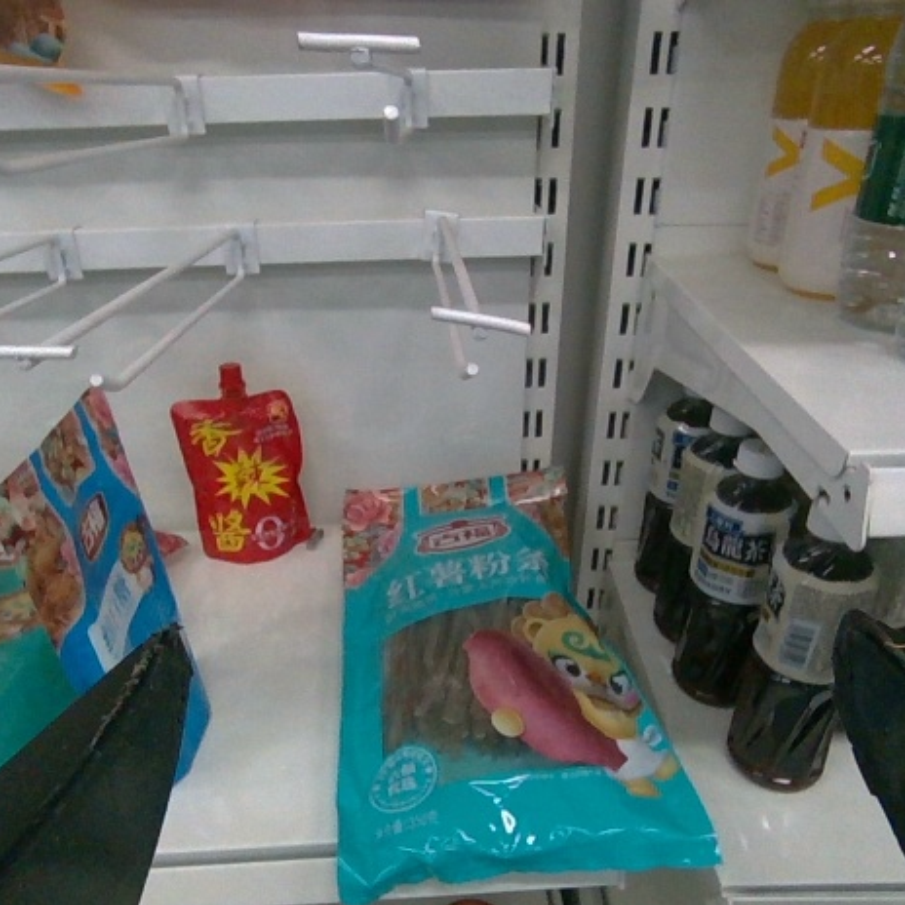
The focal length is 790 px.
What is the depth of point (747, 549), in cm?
52.5
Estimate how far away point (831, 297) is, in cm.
50.9
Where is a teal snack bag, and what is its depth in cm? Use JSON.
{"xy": [504, 685], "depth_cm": 47.8}
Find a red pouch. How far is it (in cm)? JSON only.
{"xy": [248, 465], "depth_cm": 64.3}
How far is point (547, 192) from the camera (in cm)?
61.1
